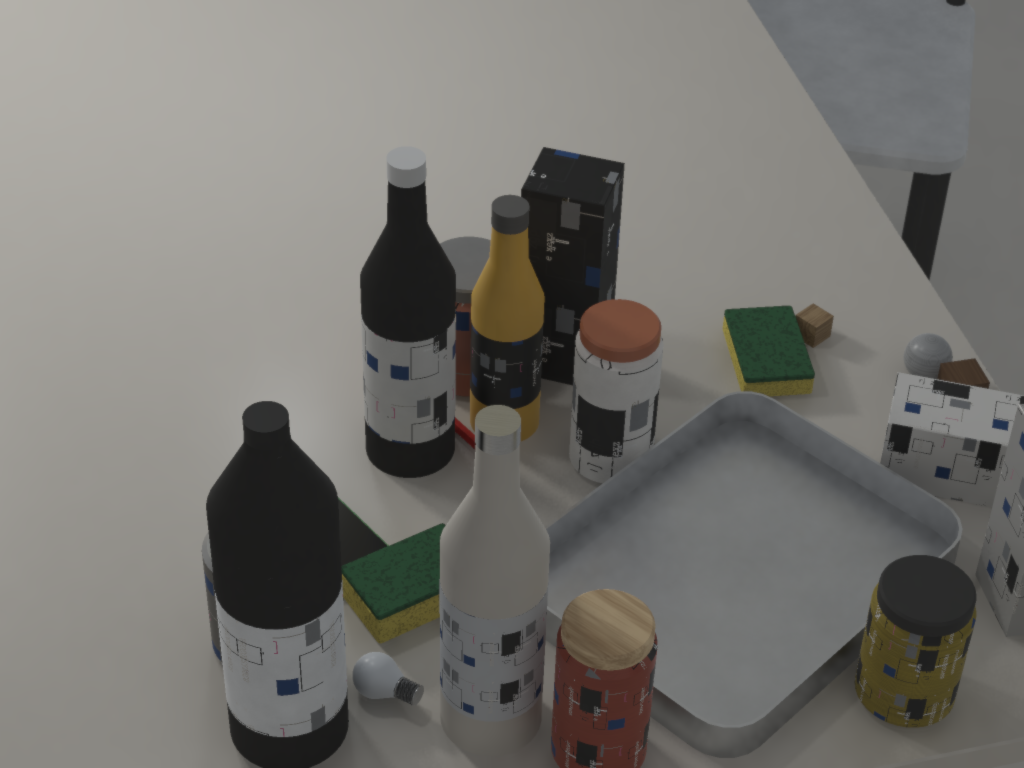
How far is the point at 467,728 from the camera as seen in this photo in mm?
1503

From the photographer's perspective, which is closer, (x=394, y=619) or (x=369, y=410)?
(x=394, y=619)

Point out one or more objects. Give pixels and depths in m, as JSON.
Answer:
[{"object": "bottle", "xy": [279, 597], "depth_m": 1.379}, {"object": "ball", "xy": [927, 355], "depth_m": 1.809}]

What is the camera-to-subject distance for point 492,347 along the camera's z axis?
66.78 inches

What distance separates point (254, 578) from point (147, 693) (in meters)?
0.24

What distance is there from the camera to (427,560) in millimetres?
1616

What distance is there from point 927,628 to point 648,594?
251mm

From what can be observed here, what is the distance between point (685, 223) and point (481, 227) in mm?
198

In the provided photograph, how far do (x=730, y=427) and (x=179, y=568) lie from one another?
485 mm

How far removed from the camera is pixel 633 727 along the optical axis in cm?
146.1

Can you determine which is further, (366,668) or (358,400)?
(358,400)

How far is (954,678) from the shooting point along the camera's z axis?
4.976 feet

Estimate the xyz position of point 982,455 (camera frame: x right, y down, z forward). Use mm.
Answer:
(384, 58, 1688)

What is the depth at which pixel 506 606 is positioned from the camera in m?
1.41

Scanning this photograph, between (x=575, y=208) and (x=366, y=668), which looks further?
(x=575, y=208)

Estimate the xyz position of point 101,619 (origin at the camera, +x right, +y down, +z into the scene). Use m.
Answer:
(-0.319, 0.183, 1.608)

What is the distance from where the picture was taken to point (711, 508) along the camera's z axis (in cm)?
171.0

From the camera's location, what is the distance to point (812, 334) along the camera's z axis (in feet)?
6.11
